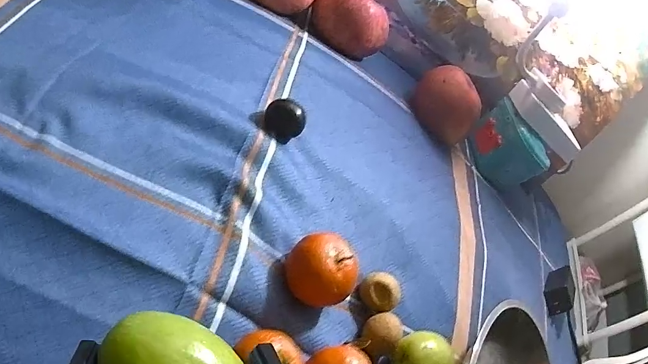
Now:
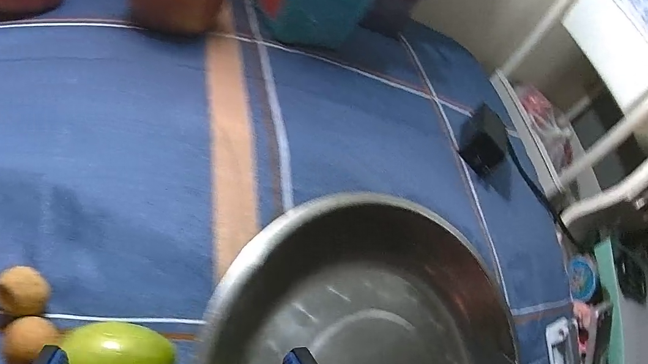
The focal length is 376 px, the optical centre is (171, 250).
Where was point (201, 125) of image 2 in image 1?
[455, 220]
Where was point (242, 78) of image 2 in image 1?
[468, 194]
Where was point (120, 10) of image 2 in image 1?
[402, 94]
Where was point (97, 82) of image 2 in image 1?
[404, 151]
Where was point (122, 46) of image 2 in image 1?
[413, 130]
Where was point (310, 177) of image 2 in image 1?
[492, 281]
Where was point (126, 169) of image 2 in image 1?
[426, 231]
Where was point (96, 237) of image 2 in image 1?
[412, 272]
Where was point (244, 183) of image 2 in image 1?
[470, 270]
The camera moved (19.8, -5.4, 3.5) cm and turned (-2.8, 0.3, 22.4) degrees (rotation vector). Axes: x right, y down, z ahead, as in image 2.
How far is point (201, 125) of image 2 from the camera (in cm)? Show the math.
Same point in image 1: (455, 220)
Lens distortion: too large to triangulate
Estimated depth ≈ 22.3 cm
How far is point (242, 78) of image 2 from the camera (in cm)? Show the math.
Same point in image 1: (468, 194)
Lens distortion: too large to triangulate
Estimated depth ≈ 24.6 cm
